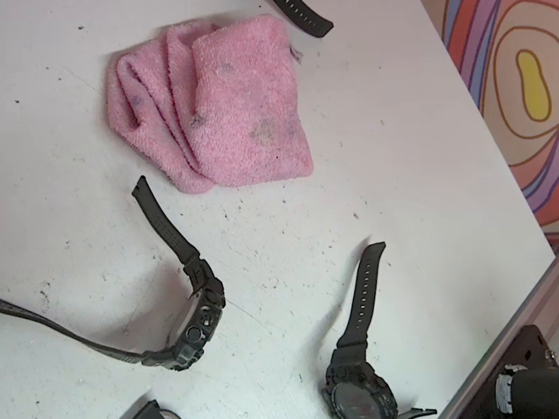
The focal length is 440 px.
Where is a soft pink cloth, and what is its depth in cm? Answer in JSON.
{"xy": [202, 101], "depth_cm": 30.9}
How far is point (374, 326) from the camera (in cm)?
38.2
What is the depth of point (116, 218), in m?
0.30
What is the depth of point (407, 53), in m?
0.54
